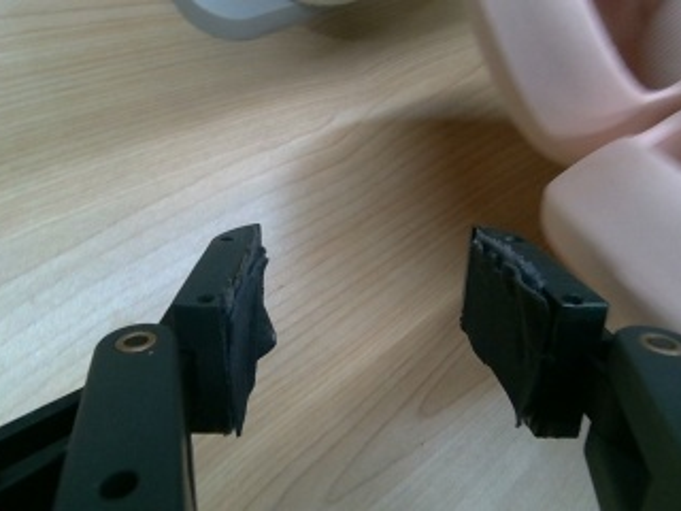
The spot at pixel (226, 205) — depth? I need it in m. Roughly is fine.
Approximately 0.18 m
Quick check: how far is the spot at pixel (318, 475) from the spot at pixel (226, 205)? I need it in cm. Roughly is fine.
Approximately 11 cm
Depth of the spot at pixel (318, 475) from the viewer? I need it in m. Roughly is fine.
Approximately 0.16 m
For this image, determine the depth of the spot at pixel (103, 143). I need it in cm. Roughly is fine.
Approximately 17 cm
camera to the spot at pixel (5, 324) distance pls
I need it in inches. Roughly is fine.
Approximately 5 in
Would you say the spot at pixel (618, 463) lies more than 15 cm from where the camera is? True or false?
False
